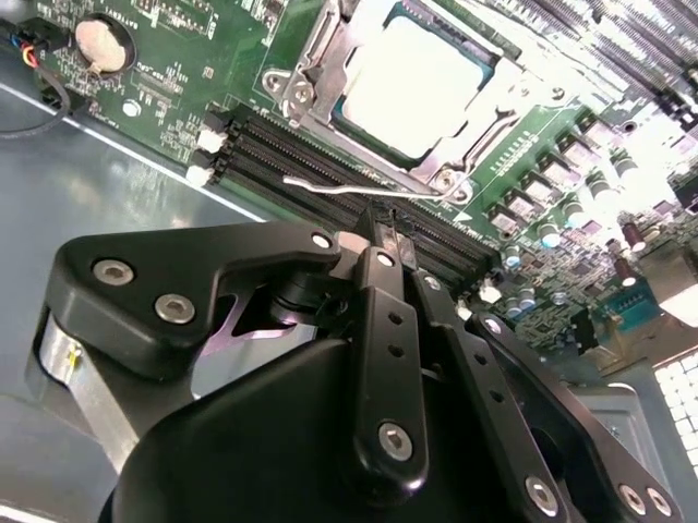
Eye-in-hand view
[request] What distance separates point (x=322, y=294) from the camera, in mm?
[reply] 110 millimeters
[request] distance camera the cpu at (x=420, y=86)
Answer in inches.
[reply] 6 inches
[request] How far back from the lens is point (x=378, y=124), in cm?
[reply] 17 centimeters
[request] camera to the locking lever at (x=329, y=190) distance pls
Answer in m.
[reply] 0.20 meters
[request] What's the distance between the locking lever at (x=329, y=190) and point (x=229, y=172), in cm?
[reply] 5 centimeters
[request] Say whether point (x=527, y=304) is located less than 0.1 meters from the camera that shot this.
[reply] No
